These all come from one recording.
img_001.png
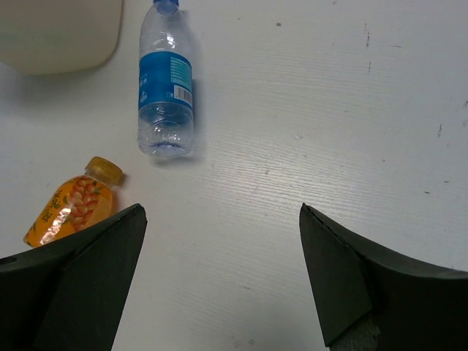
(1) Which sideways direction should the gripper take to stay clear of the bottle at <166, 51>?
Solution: right
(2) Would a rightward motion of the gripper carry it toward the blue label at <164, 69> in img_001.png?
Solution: no
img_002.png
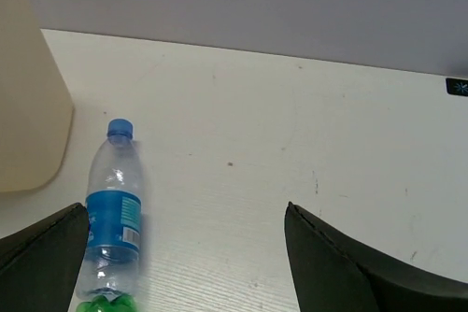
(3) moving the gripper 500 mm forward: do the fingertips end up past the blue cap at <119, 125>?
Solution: yes
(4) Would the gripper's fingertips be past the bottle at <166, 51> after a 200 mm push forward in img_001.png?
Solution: no
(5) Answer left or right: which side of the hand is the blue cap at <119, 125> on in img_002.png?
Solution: left
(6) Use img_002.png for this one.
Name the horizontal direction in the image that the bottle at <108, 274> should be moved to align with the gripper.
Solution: right
